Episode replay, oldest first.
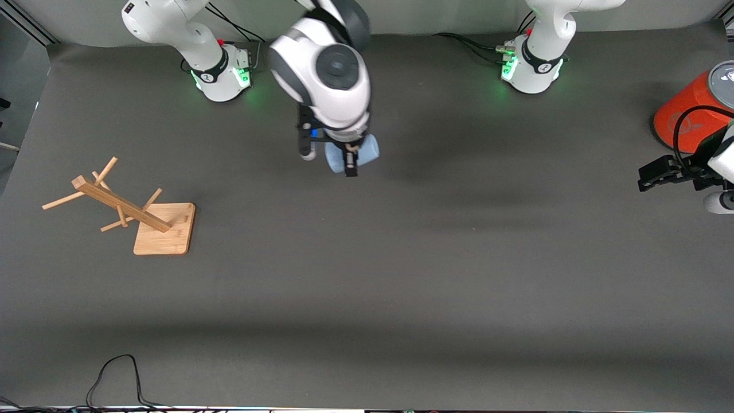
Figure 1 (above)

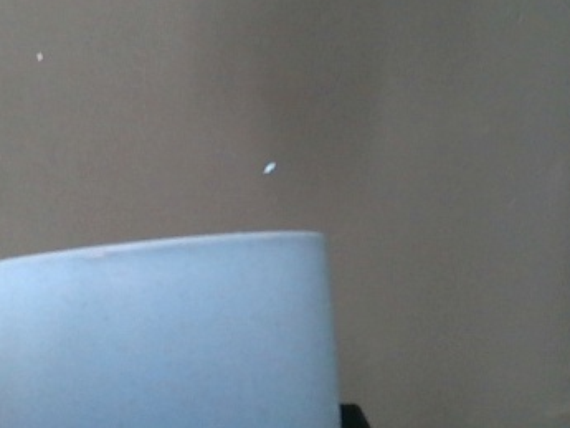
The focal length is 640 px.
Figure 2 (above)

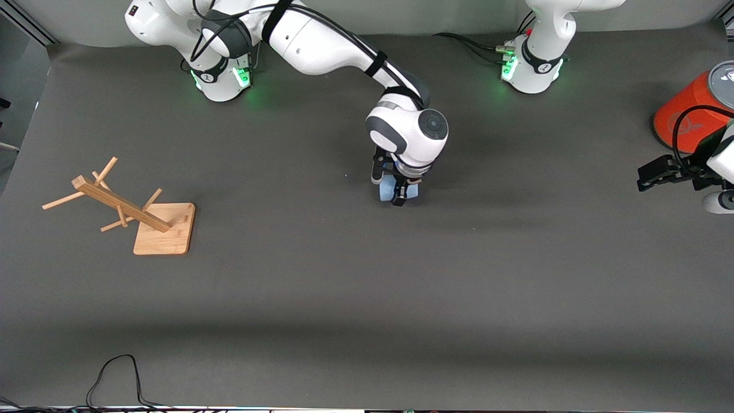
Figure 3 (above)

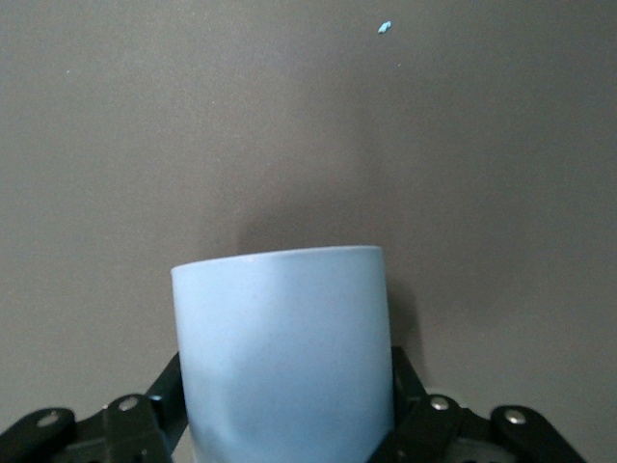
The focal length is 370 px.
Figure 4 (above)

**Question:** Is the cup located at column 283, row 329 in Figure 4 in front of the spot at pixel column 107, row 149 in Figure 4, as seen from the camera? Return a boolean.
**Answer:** true

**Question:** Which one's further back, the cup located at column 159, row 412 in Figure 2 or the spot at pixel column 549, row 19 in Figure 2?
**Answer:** spot at pixel column 549, row 19 in Figure 2

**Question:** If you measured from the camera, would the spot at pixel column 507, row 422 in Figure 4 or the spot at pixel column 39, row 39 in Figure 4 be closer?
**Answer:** spot at pixel column 507, row 422 in Figure 4

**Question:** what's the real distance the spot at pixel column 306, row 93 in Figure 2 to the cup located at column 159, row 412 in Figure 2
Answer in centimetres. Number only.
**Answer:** 32.7

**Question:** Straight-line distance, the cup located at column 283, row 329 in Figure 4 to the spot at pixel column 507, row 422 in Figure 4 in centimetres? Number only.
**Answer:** 6.5

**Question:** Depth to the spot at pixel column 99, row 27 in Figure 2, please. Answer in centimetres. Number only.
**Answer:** 37.2

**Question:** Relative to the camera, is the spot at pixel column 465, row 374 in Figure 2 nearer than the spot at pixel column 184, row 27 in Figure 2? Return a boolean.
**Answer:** false

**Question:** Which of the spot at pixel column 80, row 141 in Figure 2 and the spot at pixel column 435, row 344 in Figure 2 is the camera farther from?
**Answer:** spot at pixel column 435, row 344 in Figure 2

